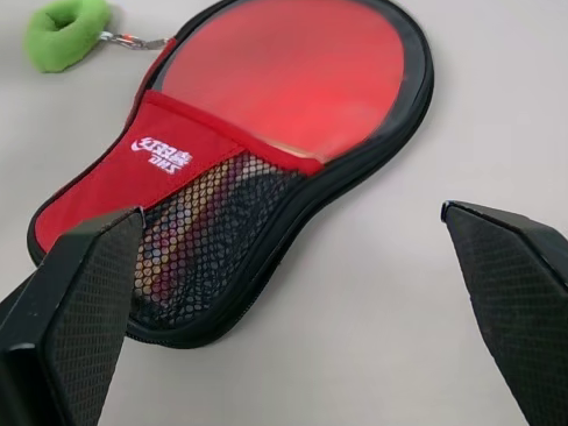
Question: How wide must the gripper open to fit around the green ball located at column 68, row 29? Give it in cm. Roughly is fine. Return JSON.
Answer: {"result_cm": 7}

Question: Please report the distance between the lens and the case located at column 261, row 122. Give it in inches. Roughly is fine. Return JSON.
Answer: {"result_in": 10}

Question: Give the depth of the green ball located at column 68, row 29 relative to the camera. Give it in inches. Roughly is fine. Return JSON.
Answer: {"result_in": 13}

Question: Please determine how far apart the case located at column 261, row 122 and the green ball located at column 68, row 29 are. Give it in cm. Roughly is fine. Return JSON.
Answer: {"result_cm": 17}

